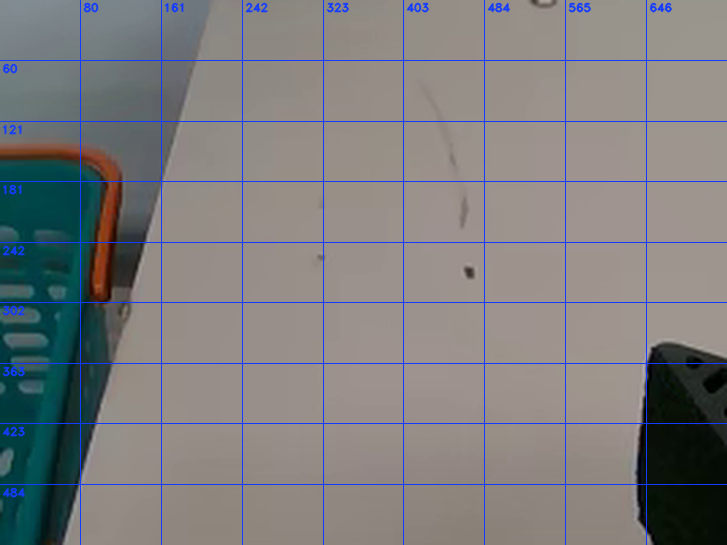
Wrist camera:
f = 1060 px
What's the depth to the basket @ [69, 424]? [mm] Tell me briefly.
I'd estimate 391 millimetres.
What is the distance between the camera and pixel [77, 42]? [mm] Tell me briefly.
Looks like 645 millimetres.
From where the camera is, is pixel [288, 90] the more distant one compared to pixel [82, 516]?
yes
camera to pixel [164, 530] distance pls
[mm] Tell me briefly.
Estimated at 330 millimetres.
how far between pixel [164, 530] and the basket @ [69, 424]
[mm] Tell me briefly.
Close to 81 millimetres.
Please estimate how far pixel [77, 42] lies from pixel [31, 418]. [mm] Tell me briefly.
Best guess: 227 millimetres.
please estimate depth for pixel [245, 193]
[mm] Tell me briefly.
Around 444 millimetres.
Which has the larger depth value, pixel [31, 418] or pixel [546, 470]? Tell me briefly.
Looks like pixel [31, 418].
